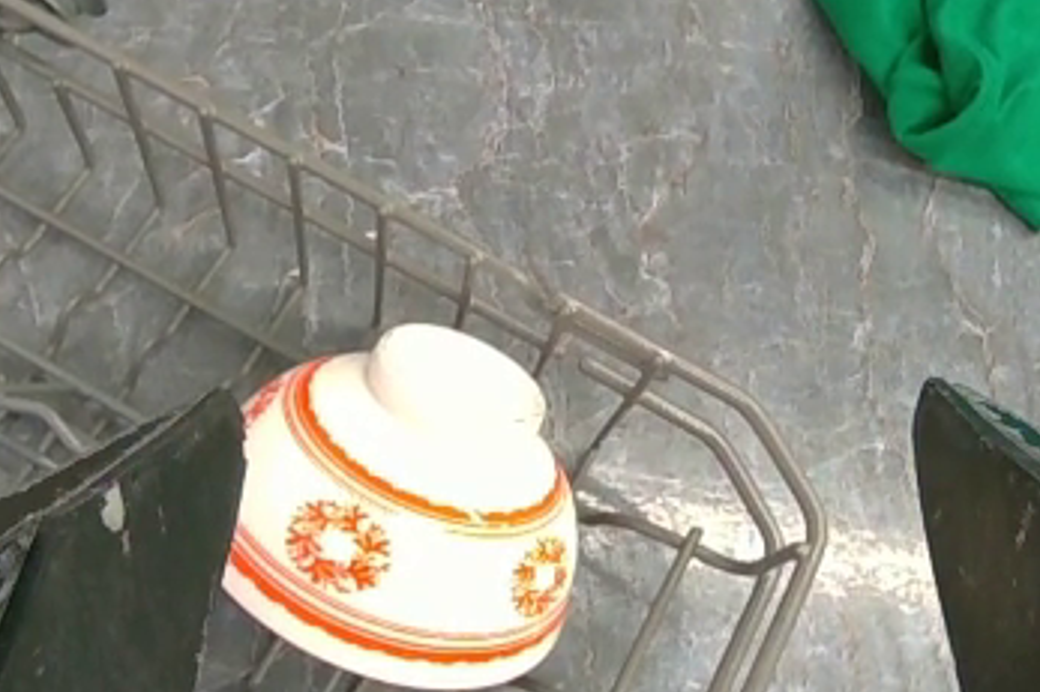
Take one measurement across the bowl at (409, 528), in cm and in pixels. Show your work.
Physical size ≈ 9.3 cm
Edges: (387, 680), (432, 326)
Size in pixels = √((432 - 387)² + (680 - 326)²) = 357 px
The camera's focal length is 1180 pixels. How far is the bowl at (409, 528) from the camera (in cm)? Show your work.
Depth = focal length × physical size / size in pixels = 1180 × 9.3 / 357 = 30.7 cm
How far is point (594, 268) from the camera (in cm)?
43.6
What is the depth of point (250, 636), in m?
0.367
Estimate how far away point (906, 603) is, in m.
0.406
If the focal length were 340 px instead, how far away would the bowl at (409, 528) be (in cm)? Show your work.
Depth = focal length × physical size / size in pixels = 340 × 9.3 / 357 = 8.9 cm
